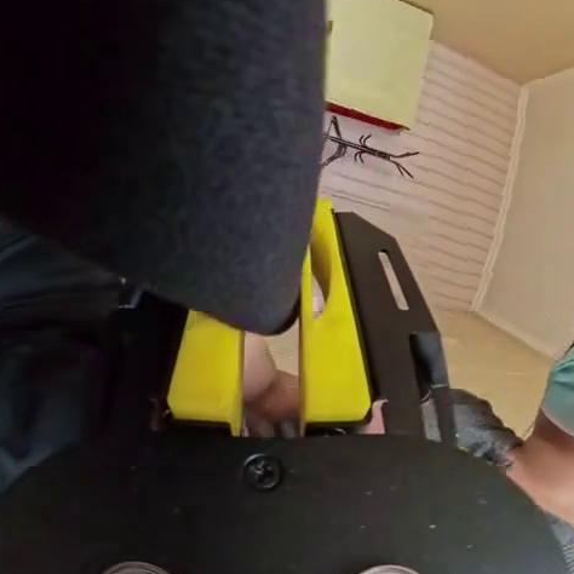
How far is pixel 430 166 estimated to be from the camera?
2749mm

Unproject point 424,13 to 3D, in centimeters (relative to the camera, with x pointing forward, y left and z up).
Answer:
(205.2, -117.3, 215.9)

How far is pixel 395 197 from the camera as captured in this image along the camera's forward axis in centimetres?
277.4

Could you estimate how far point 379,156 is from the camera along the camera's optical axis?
8.647 ft

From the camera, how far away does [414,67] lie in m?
2.226

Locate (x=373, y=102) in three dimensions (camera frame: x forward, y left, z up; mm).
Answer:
(2300, -683, 1383)

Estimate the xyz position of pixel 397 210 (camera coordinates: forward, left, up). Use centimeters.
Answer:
(281.0, -96.5, 63.6)

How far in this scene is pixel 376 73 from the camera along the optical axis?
7.227 ft

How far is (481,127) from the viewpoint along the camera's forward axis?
2.725 meters

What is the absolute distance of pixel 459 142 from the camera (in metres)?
2.731

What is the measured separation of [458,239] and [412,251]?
578 millimetres

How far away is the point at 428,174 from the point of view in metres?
2.768

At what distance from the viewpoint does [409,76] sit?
2.257 meters
